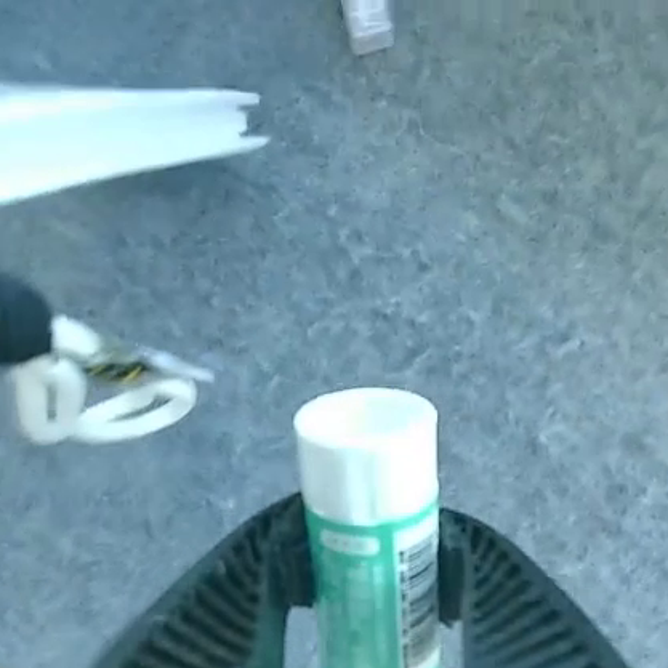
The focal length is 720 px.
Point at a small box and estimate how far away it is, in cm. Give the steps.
Location: (366, 24)
Opposite edges: (346, 28), (393, 28)
Size in the image = 393 − 346 = 47 px
Actual size ≈ 1.8 cm
Depth = focal length × actual size / size in the image = 720 × 1.8 / 47 = 27.6 cm
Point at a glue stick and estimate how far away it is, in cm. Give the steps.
Location: (370, 561)
Opposite edges: (314, 580), (437, 577)
Size in the image = √((437 − 314)² + (580 − 577)²) = 123 px
Actual size ≈ 2.0 cm
Depth = focal length × actual size / size in the image = 720 × 2.0 / 123 = 11.7 cm
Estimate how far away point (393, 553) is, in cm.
11.3
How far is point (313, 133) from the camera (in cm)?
29.0
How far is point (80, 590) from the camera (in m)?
0.290
